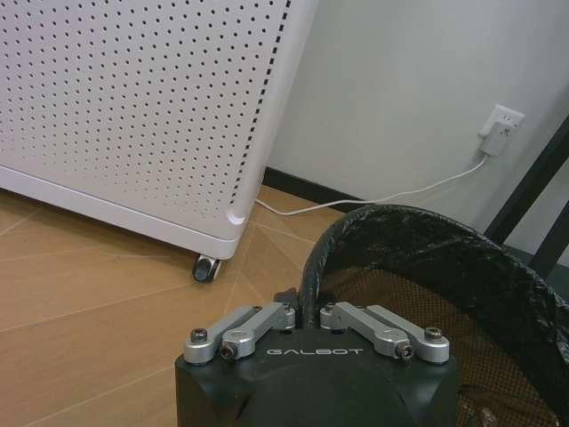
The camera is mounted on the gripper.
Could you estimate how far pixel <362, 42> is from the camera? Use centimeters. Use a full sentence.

In camera coordinates, pixel <362, 42> has a depth of 87.3 cm.

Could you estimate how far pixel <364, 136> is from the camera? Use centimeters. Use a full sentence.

From where the picture was taken, pixel <364, 136> is about 98.3 cm away.

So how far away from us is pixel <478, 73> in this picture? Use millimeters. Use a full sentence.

In this image, the depth of pixel <478, 73> is roughly 876 mm.

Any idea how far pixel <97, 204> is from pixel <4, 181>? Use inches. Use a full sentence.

The vector from pixel <97, 204> to pixel <4, 181> has a length of 6.3 in.

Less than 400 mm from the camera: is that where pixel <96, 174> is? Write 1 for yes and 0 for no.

0

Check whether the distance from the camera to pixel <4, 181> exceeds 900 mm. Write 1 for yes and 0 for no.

0

